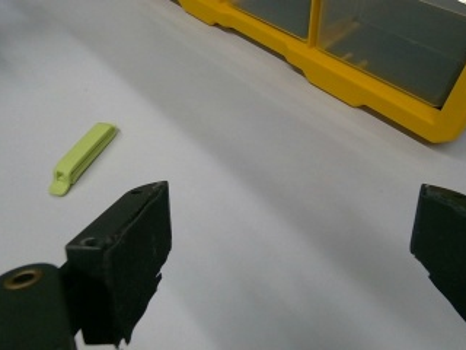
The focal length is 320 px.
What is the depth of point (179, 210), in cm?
20.6
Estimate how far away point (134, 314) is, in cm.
7.4
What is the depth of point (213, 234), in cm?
19.5
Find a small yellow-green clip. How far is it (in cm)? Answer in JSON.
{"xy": [89, 146], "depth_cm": 23.1}
